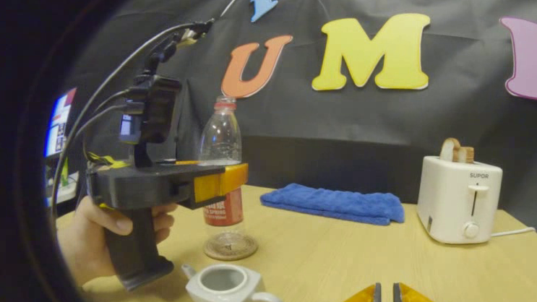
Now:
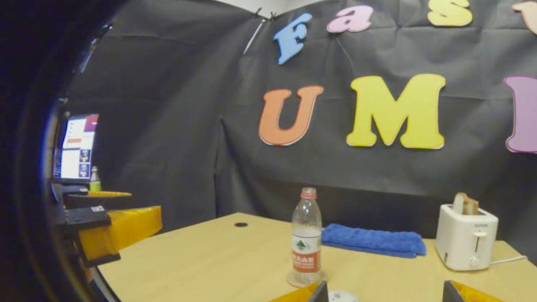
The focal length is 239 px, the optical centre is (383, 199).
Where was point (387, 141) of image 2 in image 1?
[359, 82]
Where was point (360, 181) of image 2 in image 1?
[325, 132]
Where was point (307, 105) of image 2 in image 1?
[273, 54]
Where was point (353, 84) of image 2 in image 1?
[324, 28]
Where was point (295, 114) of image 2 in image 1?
[260, 64]
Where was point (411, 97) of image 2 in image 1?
[389, 34]
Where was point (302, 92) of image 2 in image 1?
[270, 42]
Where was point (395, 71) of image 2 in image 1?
[373, 13]
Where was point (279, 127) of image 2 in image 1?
[242, 79]
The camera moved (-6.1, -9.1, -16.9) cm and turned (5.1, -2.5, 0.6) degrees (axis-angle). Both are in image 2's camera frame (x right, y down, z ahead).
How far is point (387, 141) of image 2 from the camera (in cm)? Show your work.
In image 1: (359, 82)
Lens distortion: too large to triangulate
Depth: about 83.6 cm
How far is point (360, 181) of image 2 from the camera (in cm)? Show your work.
In image 1: (325, 132)
Lens distortion: too large to triangulate
Depth: about 87.9 cm
